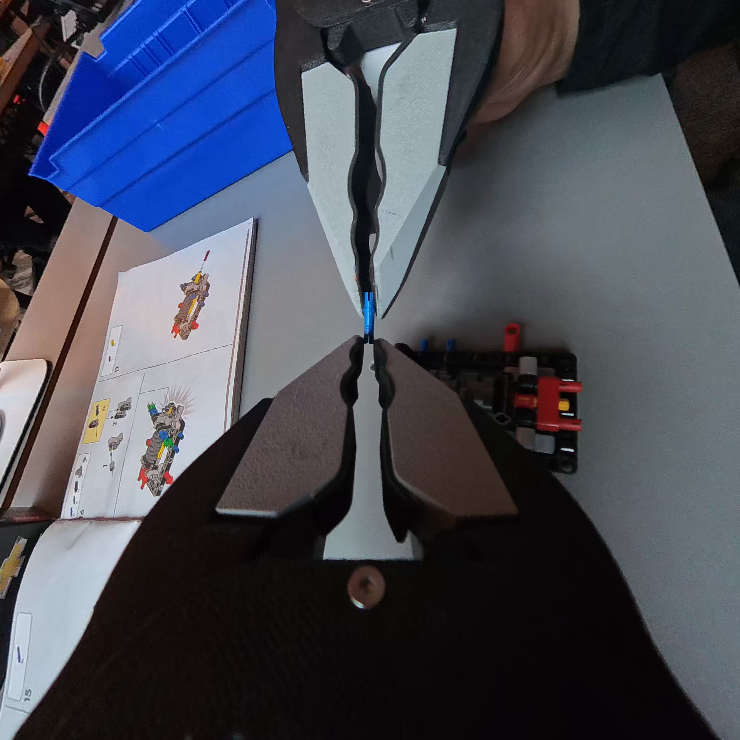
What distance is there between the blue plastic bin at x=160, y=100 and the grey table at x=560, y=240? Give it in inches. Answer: ~12.8 in.
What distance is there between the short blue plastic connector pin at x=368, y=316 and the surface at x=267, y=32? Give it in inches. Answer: ~9.6 in.
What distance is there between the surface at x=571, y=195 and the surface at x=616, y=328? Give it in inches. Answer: ~3.4 in.
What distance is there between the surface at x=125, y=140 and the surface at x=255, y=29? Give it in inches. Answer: ~6.1 in.
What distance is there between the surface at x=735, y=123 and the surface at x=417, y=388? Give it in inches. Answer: ~49.6 in.
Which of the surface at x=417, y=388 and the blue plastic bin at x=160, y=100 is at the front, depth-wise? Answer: The surface at x=417, y=388.
